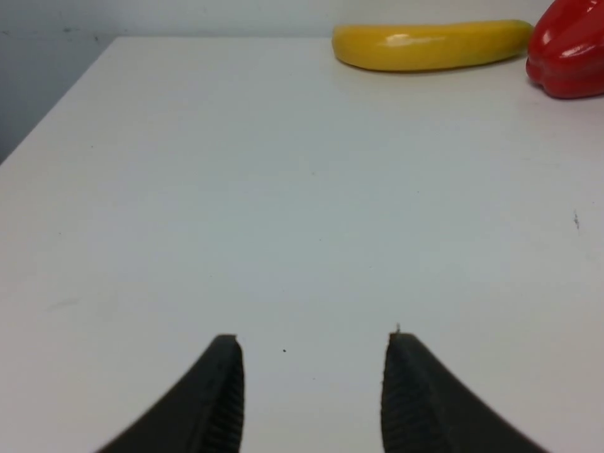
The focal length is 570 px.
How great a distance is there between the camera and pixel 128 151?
0.417m

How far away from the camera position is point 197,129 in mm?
435

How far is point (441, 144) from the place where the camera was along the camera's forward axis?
0.404 metres

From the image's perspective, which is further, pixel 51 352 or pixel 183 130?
pixel 183 130

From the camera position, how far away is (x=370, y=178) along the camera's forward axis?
1.236ft

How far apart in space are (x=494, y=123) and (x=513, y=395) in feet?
0.764

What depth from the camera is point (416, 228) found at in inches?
13.29

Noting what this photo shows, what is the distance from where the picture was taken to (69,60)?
61.3 cm

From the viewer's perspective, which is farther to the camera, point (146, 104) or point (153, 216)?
point (146, 104)

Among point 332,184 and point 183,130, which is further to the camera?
point 183,130

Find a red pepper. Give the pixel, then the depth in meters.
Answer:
(588, 46), 0.405 meters

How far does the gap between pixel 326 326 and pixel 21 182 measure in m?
0.247

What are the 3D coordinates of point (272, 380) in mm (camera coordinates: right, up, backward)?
(-14, -72, -262)

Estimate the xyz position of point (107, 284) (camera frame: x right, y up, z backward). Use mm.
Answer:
(-108, -32, -316)

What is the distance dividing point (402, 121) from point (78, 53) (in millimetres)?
372

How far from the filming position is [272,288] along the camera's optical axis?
306mm

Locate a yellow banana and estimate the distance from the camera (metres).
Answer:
[431,43], 0.467 metres

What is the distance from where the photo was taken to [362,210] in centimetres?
35.3
